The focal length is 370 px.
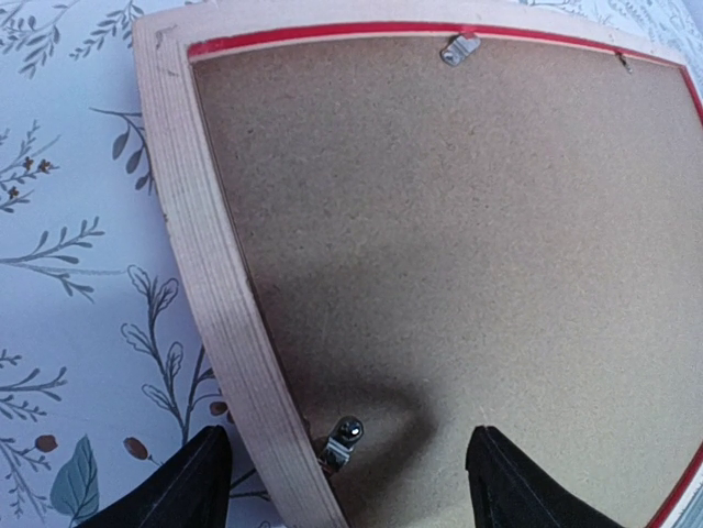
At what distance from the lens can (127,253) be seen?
0.094 metres

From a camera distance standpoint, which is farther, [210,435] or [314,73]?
[314,73]

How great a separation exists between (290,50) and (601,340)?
167 mm

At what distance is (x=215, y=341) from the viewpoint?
8.1cm

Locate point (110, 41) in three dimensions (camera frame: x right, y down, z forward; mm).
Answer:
(-81, -74, 95)

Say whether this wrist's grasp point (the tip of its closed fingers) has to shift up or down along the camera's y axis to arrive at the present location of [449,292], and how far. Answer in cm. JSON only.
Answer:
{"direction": "up", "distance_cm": 4.1}

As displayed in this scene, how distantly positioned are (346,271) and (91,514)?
11.3 centimetres

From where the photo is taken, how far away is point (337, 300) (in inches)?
4.12

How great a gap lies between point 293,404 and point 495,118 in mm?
121

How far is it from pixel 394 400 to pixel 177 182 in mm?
85

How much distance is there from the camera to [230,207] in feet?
0.325

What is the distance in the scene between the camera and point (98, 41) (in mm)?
94

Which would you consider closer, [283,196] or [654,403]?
[283,196]

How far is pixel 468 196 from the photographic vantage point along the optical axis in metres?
0.121

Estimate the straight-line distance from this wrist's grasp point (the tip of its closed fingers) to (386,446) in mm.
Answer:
15

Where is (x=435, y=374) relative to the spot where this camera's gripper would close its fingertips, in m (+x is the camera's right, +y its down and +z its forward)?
(0.027, -0.016, 0.017)

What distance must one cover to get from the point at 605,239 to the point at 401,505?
139mm

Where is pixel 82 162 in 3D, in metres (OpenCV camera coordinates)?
(-0.080, -0.029, 0.091)

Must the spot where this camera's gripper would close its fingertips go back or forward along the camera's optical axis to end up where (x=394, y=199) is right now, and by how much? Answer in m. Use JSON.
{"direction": "forward", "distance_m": 0.019}

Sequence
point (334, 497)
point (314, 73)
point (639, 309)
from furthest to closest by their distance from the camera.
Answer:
point (639, 309)
point (314, 73)
point (334, 497)

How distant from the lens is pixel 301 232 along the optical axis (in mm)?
104

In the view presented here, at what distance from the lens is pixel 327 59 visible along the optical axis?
111 mm

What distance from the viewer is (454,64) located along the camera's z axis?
0.125 meters

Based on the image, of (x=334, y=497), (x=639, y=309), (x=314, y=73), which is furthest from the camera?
(x=639, y=309)

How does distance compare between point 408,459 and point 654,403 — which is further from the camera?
point 654,403

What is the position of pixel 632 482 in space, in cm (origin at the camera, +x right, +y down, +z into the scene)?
(15.6, 12.3, 13.9)

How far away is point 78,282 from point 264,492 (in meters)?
0.083
